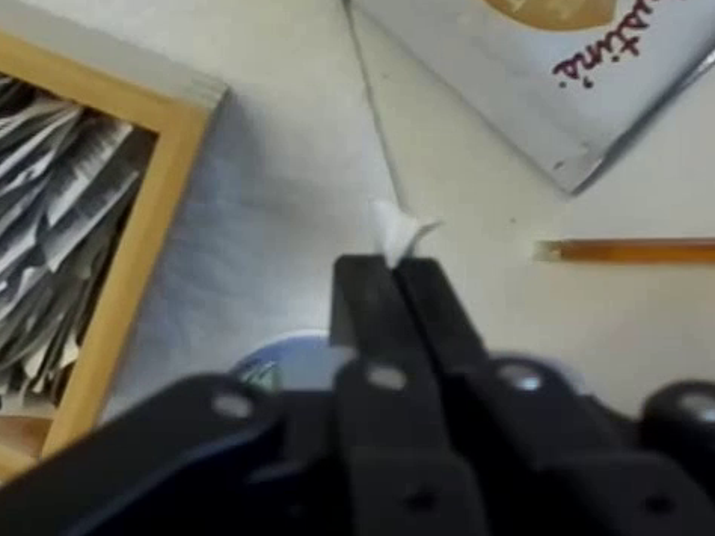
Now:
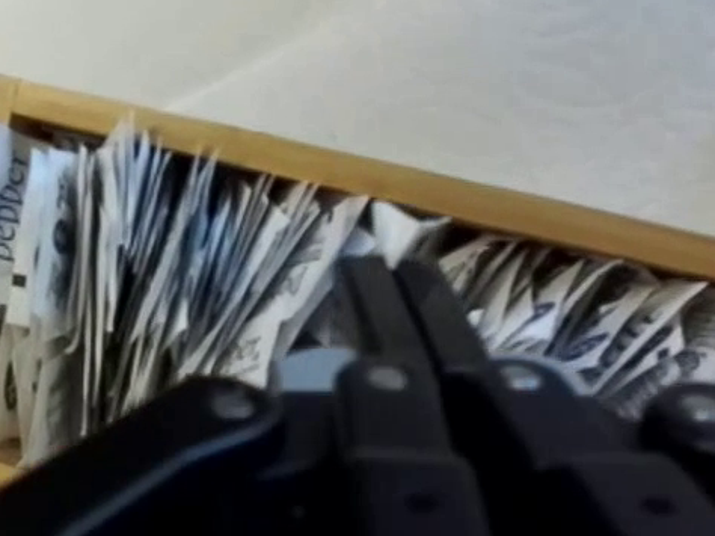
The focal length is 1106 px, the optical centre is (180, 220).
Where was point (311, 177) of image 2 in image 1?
out of view
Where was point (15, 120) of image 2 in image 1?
out of view
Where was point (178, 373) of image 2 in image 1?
out of view
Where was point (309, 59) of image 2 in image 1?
out of view
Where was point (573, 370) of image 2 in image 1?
out of view
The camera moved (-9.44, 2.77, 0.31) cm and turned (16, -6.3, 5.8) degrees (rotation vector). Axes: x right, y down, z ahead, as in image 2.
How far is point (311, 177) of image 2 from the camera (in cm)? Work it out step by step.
Same point in image 1: out of view, so can't triangulate
Depth by eye ≈ 22.6 cm
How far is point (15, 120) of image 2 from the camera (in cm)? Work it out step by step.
Same point in image 1: out of view, so can't triangulate
Depth by eye ≈ 24.1 cm
